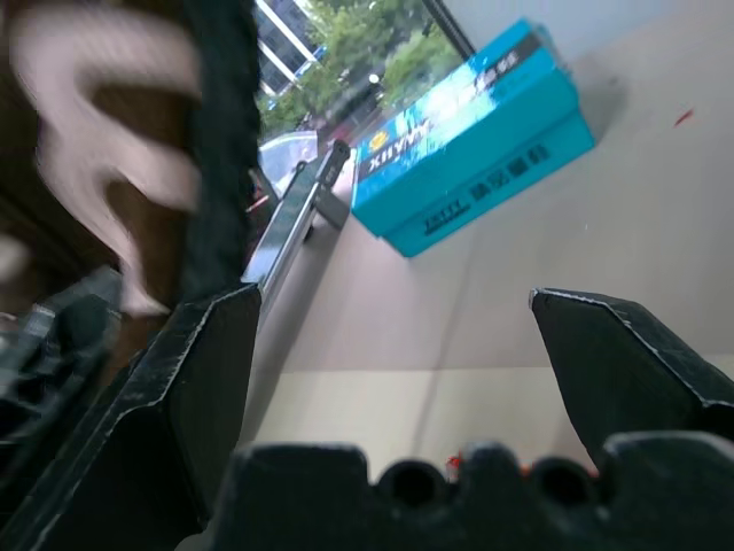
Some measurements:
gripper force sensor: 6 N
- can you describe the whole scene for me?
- a teal box with printed sides sits on a pale surface near a window, with trees and a building outside. a shiny metal bar lies beside it, and a blurry brown item with a pink shape and dark edging fills the left side. the black gripper's jaws show along the bottom, and the view is tilted.
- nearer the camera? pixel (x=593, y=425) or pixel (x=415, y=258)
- Pixel (x=593, y=425).
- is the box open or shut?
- it looks shut.
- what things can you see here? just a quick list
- teal box, metal bar, window, blurry brown and pink item, black gripper
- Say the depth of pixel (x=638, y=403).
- 6.7 centimeters.
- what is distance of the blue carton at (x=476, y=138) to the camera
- 40.0 centimeters.
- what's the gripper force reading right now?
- the gripper force reads 6 N.
